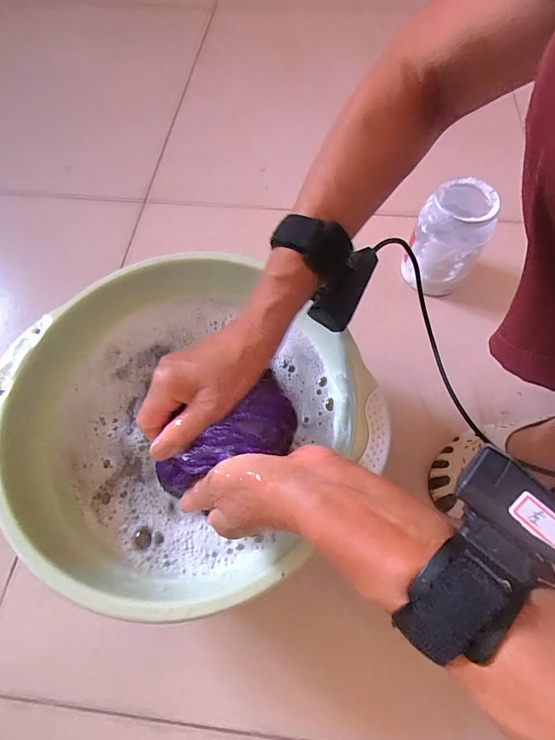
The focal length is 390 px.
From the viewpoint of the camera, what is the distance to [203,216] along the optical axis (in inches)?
24.33

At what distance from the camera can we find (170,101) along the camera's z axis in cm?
102.1

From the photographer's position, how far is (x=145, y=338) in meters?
0.41

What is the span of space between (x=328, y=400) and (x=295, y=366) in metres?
0.05

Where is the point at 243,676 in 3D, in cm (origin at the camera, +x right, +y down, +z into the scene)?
(-3.0, 27.7, 36.4)

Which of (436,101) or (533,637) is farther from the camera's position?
(436,101)

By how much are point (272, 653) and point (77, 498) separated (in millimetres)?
231

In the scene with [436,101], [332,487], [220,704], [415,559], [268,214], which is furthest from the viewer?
[268,214]

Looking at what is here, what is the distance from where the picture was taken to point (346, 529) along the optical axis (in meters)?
0.20

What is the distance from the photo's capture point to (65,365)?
38.8 cm

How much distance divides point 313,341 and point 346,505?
22.1cm

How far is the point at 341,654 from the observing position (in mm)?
370

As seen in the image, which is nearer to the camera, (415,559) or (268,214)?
(415,559)

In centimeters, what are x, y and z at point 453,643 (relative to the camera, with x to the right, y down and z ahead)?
(7.2, 11.1, 16.2)

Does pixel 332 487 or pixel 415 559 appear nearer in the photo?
pixel 415 559

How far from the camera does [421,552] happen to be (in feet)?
0.61

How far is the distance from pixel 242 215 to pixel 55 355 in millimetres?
364

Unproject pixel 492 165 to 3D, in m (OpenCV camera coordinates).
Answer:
(0.286, -0.273, 0.516)

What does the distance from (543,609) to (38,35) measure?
116.4 centimetres

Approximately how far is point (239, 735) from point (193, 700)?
48 mm

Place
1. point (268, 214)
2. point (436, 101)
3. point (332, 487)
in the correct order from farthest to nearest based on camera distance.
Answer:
point (268, 214) > point (436, 101) > point (332, 487)

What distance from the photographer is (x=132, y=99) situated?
0.98 m

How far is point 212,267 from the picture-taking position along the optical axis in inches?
15.65
